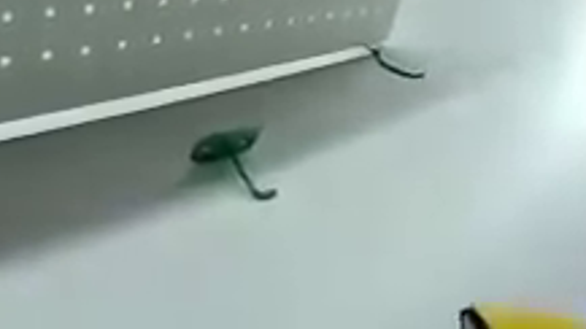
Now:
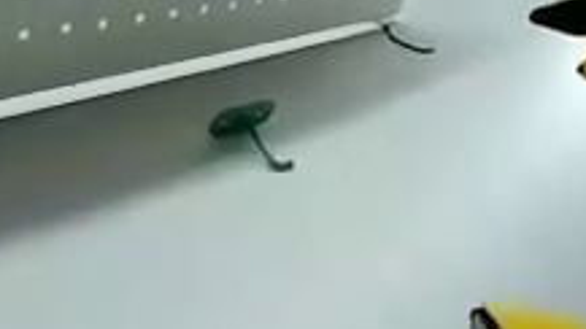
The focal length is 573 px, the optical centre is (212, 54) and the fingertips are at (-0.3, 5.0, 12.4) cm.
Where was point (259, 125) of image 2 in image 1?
[242, 152]
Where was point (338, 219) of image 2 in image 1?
[327, 242]
